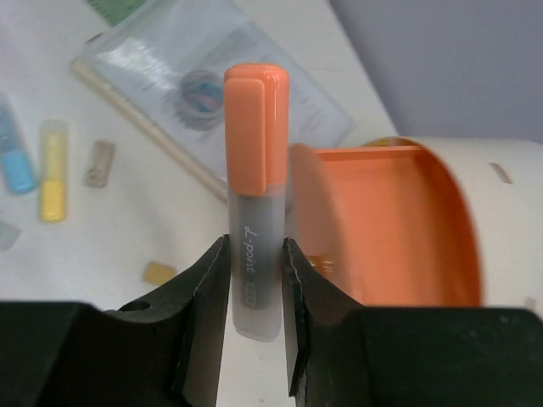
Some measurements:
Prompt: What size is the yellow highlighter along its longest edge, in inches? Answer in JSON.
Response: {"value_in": 4.9}

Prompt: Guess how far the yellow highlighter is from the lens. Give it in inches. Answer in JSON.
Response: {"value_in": 15.6}

